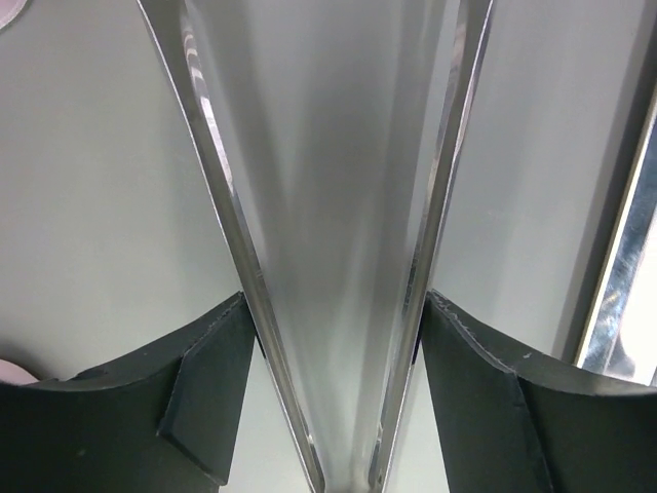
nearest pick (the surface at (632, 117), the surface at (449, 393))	The surface at (449, 393)
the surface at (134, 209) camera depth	138 millimetres
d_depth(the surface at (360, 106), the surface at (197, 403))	38 millimetres
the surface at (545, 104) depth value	128 millimetres
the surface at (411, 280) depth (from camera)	148 millimetres
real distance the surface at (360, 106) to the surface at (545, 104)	60 millimetres
